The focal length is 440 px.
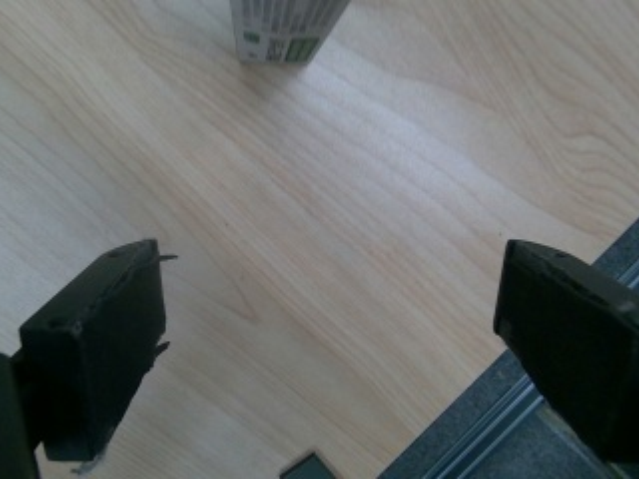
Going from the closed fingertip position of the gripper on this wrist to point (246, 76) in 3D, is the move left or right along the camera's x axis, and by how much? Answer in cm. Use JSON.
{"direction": "left", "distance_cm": 3.0}

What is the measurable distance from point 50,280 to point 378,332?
0.138 meters

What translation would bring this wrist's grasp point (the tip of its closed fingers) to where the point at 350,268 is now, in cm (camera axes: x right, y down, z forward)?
(1.1, 0.6, 7.4)

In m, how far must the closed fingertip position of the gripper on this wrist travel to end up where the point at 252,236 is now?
0.071

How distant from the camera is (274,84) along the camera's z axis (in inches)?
6.57

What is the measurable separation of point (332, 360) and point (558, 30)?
167 millimetres

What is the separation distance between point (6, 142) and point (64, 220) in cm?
3.5

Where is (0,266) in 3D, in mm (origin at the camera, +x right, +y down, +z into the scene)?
(-125, 11, 162)

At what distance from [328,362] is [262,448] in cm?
5.1

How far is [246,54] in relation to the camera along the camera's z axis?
15.4cm

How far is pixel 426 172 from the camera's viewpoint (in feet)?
0.605

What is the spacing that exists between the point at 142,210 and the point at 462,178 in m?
0.132

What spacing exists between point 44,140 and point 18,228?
36 mm

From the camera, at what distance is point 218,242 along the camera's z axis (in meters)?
0.175

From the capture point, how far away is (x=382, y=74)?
173 mm

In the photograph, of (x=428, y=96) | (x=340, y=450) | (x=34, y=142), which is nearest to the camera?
(x=34, y=142)

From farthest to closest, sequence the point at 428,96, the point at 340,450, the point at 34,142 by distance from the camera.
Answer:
the point at 340,450 → the point at 428,96 → the point at 34,142

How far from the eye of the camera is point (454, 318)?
0.657 feet

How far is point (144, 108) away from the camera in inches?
6.31

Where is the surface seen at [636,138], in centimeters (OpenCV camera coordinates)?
(13.9, -4.5, 19.8)

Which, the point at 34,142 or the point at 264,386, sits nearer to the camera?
the point at 34,142

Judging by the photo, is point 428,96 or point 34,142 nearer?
point 34,142

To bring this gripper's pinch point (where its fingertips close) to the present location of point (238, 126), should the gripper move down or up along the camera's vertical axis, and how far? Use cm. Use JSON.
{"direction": "up", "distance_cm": 5.0}

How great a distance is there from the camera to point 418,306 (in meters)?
0.196

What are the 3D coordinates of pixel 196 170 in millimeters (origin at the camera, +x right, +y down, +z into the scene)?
(-48, -27, 168)

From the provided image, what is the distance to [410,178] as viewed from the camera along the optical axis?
18.4 cm

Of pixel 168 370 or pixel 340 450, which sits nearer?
pixel 168 370
